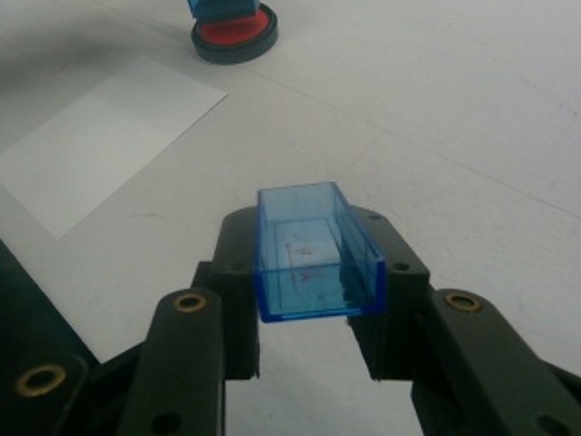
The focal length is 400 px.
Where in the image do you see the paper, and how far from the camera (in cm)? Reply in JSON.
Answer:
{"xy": [108, 137], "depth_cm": 26.8}

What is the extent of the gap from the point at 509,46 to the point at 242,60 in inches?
7.34

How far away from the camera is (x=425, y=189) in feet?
0.709

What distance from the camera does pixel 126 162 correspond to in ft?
0.826

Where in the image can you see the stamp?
(222, 6)

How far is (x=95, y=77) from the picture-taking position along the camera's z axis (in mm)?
309

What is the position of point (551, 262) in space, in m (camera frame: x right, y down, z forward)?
(0.118, 0.020, 0.186)

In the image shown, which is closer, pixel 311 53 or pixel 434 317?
pixel 434 317

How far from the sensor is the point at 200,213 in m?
0.223

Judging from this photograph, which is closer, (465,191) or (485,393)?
(485,393)

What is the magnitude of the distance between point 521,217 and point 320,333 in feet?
0.380

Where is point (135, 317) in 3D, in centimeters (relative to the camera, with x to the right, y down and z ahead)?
(-7.7, 4.9, 19.1)

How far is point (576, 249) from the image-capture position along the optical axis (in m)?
0.189

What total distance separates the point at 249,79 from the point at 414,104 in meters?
0.117

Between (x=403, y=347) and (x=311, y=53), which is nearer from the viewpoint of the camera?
(x=403, y=347)

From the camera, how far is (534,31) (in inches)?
11.08

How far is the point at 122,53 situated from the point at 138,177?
0.485ft

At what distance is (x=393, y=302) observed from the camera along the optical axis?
0.248ft

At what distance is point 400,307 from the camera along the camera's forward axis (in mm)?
76
